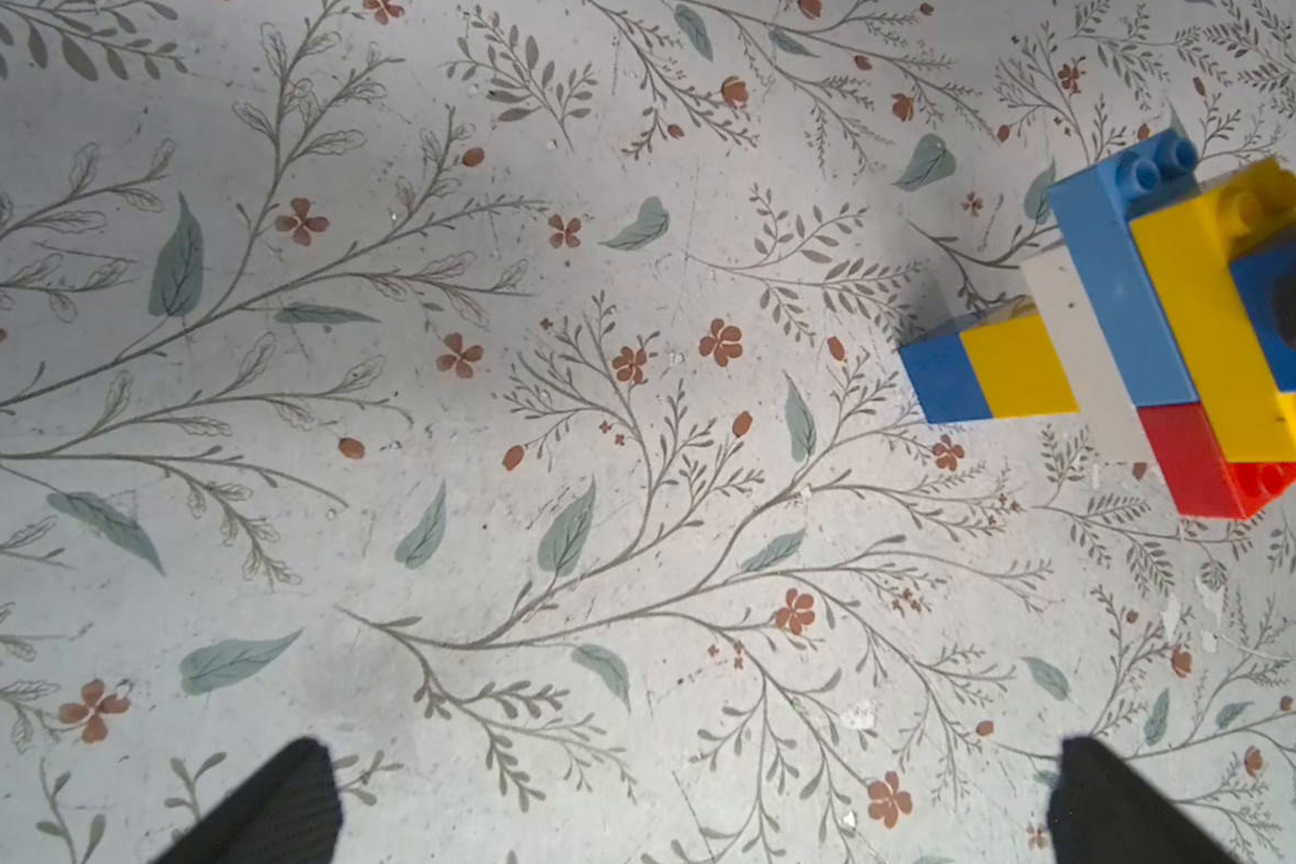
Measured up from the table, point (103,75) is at 0 inches.
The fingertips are 6 inches off the table.
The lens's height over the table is 10 inches.
